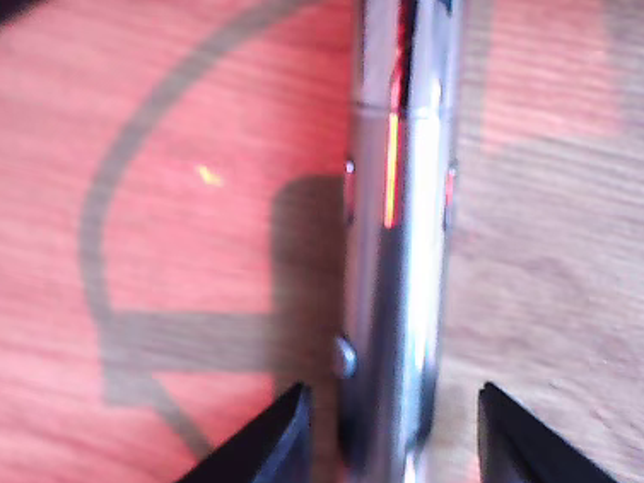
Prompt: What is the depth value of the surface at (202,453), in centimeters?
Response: 15.3 centimeters

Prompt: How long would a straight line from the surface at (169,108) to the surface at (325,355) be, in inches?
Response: 2.1 inches

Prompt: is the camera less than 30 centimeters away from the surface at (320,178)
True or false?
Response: True

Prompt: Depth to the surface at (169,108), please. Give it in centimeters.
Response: 13.7 centimeters

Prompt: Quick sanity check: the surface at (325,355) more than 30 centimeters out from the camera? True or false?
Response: False

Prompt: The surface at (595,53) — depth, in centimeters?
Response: 12.5 centimeters

